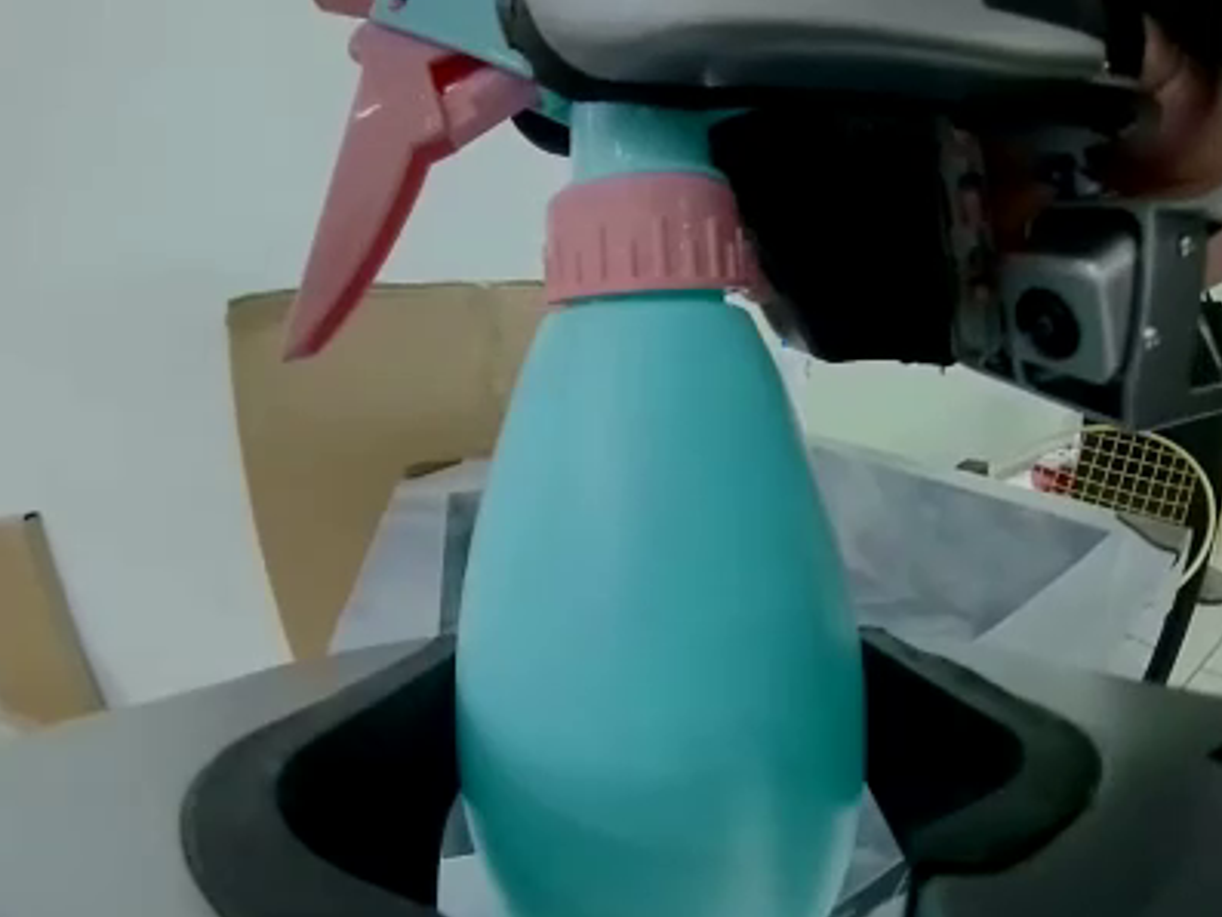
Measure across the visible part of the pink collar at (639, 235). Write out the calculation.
True size ≈ 3.1 cm
Opposite edges: (545, 243), (744, 228)
Apparent size = sqrt((744 - 545)^2 + (243 - 228)^2) = 200 px
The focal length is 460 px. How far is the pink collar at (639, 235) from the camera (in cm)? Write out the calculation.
Distance = focal length * true size / apparent size = 460 * 3.1 / 200 = 7.1 cm
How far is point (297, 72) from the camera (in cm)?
40.3
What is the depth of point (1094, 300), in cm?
7.9
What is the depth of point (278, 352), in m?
0.439
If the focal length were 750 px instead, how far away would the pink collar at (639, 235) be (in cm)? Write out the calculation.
Distance = focal length * true size / apparent size = 750 * 3.1 / 200 = 11.6 cm
